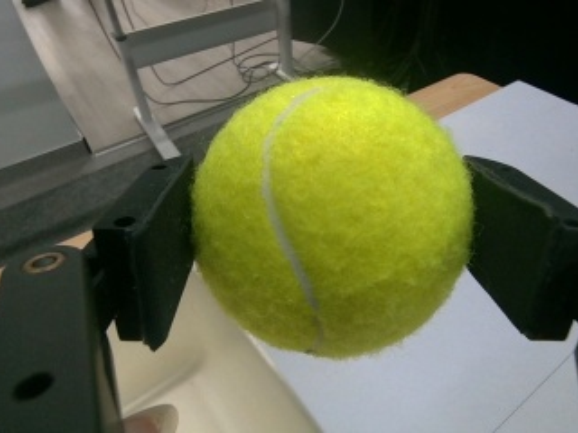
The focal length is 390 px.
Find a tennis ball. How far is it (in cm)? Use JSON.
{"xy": [329, 211], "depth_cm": 7.8}
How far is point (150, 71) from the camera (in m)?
2.21
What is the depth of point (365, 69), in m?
1.95
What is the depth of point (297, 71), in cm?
213.0
